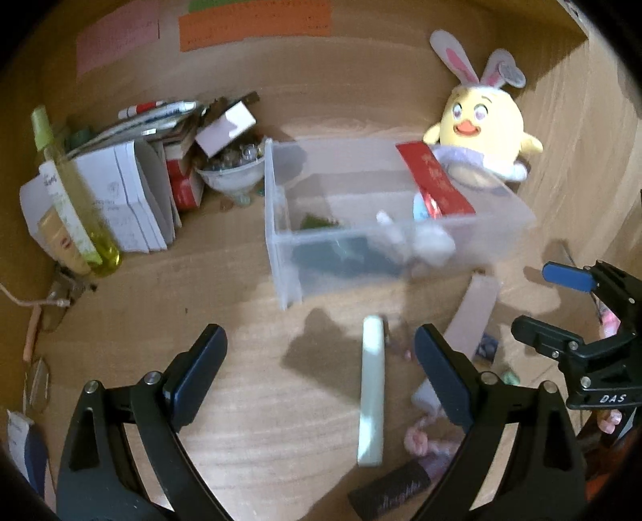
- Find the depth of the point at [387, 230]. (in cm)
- about 15cm
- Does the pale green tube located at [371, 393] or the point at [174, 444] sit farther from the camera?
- the pale green tube located at [371, 393]
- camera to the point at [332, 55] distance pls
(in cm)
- about 26cm
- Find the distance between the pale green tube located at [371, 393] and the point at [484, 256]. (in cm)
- about 18cm
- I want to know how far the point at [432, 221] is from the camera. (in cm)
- about 16cm
